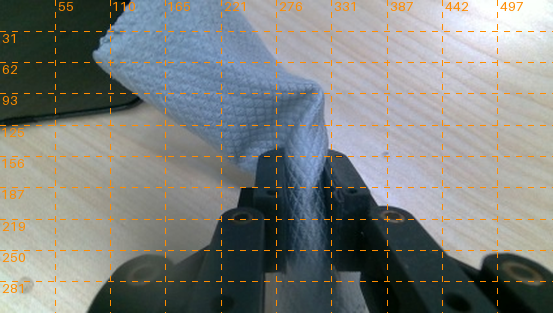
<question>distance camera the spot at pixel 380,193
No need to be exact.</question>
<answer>Roughly 128 millimetres from the viewpoint.</answer>
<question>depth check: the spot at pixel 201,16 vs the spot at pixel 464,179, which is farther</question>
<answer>The spot at pixel 464,179 is farther.</answer>
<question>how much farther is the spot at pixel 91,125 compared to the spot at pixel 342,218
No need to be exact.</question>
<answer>Something like 56 millimetres.</answer>
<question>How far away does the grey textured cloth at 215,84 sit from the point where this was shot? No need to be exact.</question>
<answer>The grey textured cloth at 215,84 sits about 90 millimetres away.</answer>
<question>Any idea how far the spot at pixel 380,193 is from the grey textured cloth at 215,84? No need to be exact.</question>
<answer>Best guess: 86 millimetres.</answer>
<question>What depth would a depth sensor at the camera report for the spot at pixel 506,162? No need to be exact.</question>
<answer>I'd estimate 133 millimetres.</answer>
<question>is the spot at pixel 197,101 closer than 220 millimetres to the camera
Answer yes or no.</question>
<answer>yes</answer>
